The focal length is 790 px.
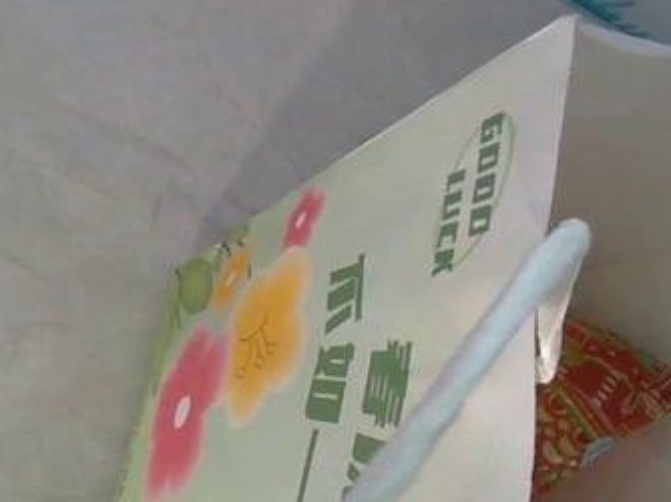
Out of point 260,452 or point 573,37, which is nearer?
point 573,37

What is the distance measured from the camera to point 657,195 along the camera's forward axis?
230 millimetres

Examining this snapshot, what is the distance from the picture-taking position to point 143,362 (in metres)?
0.374

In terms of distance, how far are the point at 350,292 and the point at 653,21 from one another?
1.549 feet

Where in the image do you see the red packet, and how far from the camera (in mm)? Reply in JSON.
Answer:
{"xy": [595, 398], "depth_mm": 250}

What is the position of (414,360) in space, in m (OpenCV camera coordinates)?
(0.016, 0.023, 0.164)

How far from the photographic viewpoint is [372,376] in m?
0.177

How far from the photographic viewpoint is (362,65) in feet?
1.557

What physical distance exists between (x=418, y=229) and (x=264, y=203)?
24.5 cm

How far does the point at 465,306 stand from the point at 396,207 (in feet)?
0.163

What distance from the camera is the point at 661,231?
246mm

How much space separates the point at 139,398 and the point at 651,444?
222 millimetres

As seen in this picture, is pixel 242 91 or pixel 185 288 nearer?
pixel 185 288

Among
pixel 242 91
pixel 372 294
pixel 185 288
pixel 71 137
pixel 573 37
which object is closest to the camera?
pixel 573 37

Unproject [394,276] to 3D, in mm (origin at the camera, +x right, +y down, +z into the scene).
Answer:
(14, 6, 186)

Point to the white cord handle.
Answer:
[428, 428]

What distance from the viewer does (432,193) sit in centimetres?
18.6

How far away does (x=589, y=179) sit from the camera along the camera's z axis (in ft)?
0.752

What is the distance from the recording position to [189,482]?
246mm
